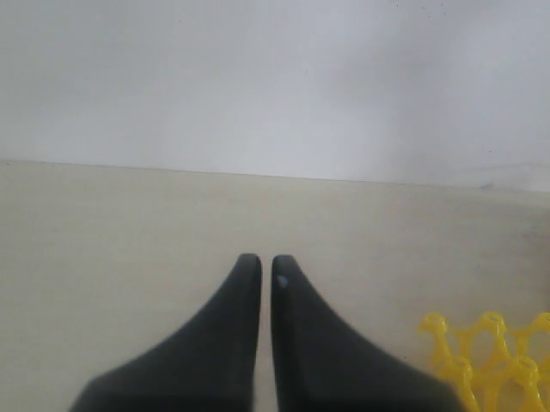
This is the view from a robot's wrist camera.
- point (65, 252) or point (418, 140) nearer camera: point (65, 252)
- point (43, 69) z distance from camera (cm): 64
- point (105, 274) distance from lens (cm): 46
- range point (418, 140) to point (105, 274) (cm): 49
